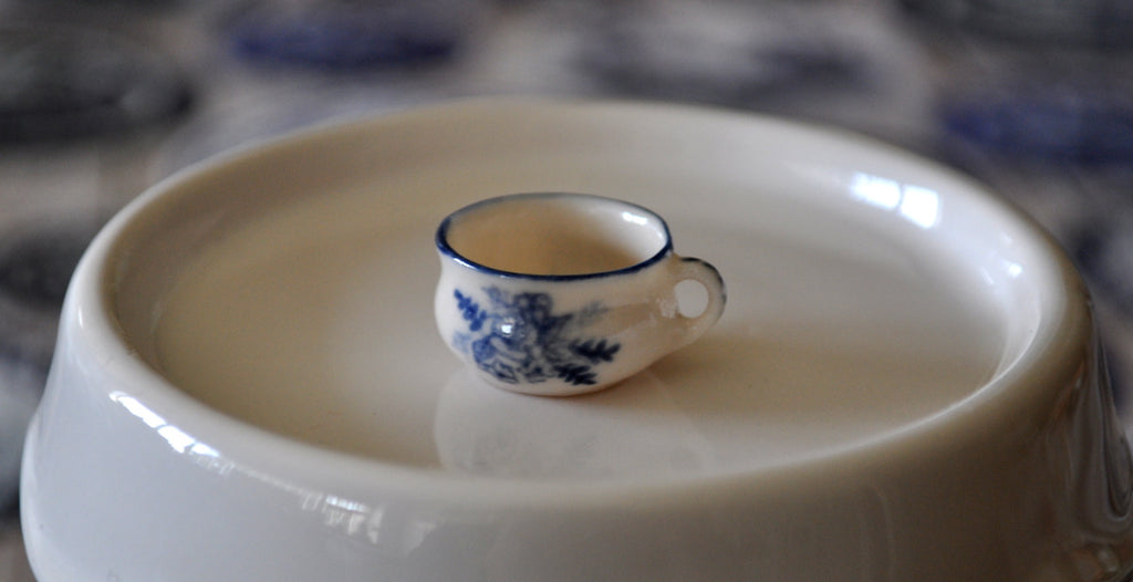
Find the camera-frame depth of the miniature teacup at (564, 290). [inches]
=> 4.5 in
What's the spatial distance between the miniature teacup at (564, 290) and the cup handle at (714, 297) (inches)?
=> 0.4 in
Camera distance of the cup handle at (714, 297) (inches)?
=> 4.7 in
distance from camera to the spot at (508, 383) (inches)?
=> 4.6 in
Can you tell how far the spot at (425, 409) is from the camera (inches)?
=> 4.6 in
